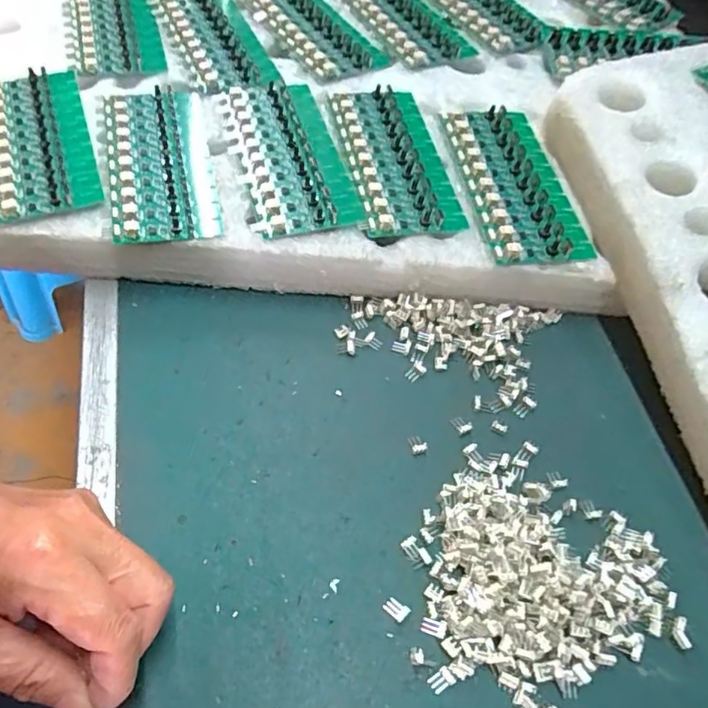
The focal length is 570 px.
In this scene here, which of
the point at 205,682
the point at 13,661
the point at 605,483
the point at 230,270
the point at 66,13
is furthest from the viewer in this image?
the point at 66,13

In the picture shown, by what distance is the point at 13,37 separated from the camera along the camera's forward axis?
43.2 centimetres

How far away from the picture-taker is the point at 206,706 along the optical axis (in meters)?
0.216

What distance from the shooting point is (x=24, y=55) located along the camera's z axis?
16.22 inches

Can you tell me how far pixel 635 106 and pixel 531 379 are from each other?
184mm

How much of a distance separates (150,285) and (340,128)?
164 millimetres

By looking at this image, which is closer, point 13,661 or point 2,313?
point 13,661

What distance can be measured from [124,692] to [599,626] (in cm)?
20.8

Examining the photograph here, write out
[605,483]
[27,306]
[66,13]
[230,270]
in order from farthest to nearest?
[27,306], [66,13], [230,270], [605,483]

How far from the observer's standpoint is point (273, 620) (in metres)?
0.244

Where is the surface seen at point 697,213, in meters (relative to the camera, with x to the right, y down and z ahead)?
(0.182, -0.072, 0.349)

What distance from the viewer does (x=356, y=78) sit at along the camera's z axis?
0.446 m

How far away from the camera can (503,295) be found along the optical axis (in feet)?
1.205

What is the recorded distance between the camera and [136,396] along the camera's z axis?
30.2 cm

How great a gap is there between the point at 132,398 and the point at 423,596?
0.183 metres

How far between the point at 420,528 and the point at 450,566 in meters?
0.023

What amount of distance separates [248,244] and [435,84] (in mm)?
213

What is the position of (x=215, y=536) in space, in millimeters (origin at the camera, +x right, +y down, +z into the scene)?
(-67, 89, 262)

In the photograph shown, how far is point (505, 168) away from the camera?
15.85 inches

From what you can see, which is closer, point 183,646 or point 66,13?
point 183,646

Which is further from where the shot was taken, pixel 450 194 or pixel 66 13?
pixel 66 13

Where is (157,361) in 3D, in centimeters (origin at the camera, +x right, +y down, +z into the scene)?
(-11.3, 0.5, 31.9)

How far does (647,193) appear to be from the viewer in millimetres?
355
